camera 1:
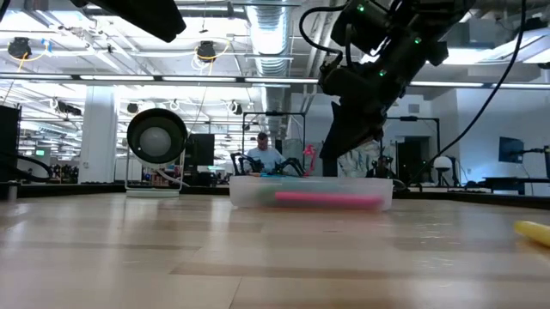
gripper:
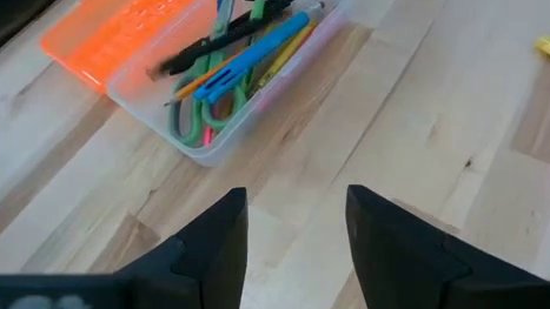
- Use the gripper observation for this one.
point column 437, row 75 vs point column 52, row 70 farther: point column 52, row 70
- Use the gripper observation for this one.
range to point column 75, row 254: 29.9 cm
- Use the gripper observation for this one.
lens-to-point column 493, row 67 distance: 31.1 cm
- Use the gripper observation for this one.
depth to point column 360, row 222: 9.5 cm
